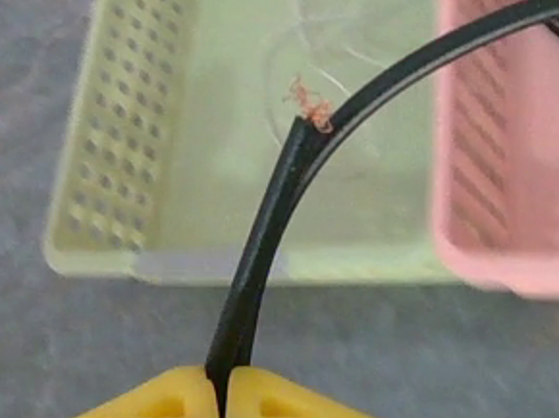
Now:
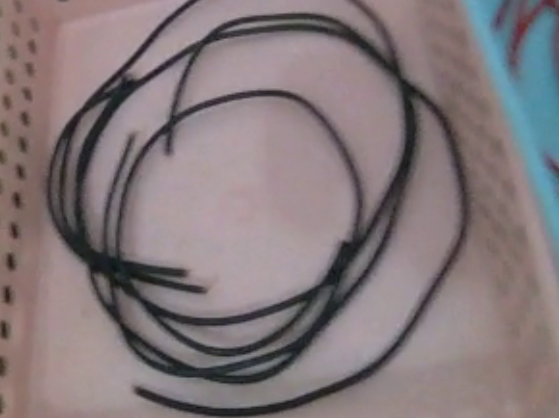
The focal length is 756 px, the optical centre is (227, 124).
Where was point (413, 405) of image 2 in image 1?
out of view
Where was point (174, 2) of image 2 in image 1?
out of view
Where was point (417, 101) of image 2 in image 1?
out of view
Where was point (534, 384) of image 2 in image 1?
out of view
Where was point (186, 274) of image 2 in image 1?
out of view
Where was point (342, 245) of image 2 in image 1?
out of view
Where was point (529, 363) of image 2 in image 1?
out of view
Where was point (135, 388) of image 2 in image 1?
out of view
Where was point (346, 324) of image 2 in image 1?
out of view
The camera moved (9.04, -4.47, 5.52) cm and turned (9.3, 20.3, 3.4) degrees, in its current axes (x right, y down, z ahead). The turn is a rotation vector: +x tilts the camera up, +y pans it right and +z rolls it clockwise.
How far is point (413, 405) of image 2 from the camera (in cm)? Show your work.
Match in image 1: out of view, so can't triangulate
Depth ≈ 26.8 cm
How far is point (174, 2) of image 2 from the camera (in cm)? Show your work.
Match in image 1: out of view, so can't triangulate
Depth ≈ 40.2 cm
